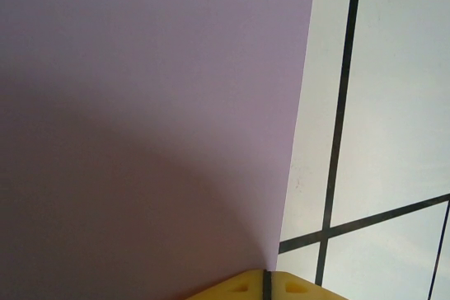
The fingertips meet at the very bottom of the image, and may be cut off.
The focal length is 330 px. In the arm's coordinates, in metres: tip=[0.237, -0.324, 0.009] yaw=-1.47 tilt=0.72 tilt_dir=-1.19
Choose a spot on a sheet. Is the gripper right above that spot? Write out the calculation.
Sheet: at (149, 134)
Going straight down, the gripper lands at: (264, 286)
Error right in the image ~ -0.029 m
Error up in the image ~ 0.047 m
Image right, in the arm's axes = (cos(yaw), sin(yaw)) = (cos(-1.47), sin(-1.47)) = (0.101, -0.995)
Image up, in the arm's axes = (-sin(yaw), cos(yaw)) = (0.995, 0.101)
Move = error right * image right + error up * image up = -0.029 * (0.101, -0.995) + 0.047 * (0.995, 0.101) = (0.044, 0.034) m
New position = tip + move = (0.237, -0.324) + (0.044, 0.034) = (0.281, -0.290) m
Length of the move = sqrt(0.044**2 + 0.034**2) = 0.056 m
Lined up (within 0.02 m)? 0.056 >= 0.02, so no
